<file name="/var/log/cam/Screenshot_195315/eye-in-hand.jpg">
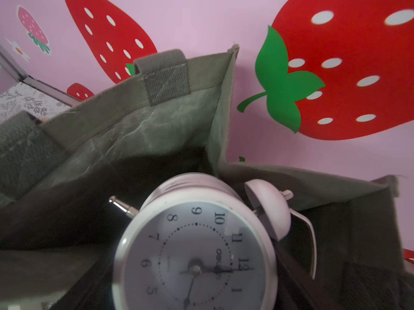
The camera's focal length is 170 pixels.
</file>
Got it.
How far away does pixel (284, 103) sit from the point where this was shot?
23.2cm.
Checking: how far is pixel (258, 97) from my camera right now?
24.2cm.
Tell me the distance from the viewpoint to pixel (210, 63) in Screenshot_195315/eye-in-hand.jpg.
14.0cm.
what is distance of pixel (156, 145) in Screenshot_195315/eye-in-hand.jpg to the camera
17.1cm.
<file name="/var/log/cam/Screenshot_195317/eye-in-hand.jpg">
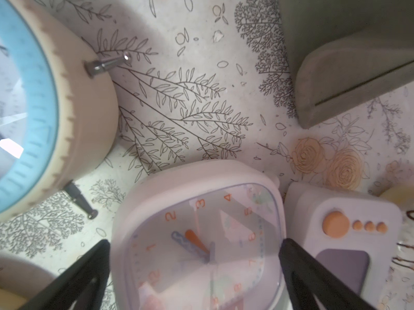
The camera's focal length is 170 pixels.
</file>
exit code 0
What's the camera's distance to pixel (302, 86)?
12.1cm.
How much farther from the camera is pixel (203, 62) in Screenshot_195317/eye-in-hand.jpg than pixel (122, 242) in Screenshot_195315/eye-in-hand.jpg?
4.6cm.
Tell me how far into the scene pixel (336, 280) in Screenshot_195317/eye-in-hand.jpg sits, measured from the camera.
7.0cm.
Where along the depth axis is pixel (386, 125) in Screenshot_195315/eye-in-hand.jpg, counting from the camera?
20.2cm.
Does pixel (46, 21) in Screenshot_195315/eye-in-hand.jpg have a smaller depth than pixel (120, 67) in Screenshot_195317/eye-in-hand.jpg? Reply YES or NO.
NO.
